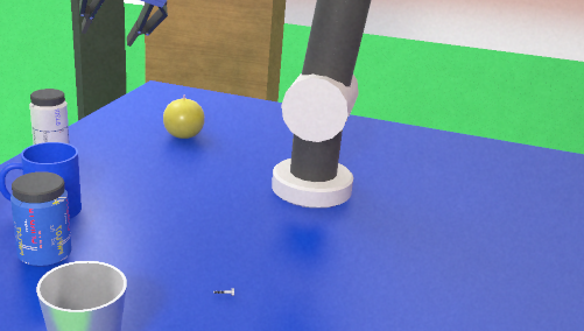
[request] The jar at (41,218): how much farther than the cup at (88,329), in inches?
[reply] 7.5 inches.
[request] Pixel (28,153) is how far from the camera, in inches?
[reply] 39.1 inches.
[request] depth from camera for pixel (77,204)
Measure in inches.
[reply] 39.7 inches.
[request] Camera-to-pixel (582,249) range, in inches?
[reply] 41.4 inches.
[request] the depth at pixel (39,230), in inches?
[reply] 33.4 inches.
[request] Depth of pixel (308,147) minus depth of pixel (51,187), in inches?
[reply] 9.3 inches.
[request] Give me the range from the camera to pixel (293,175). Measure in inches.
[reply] 44.2 inches.
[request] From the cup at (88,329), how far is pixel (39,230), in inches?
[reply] 9.7 inches.
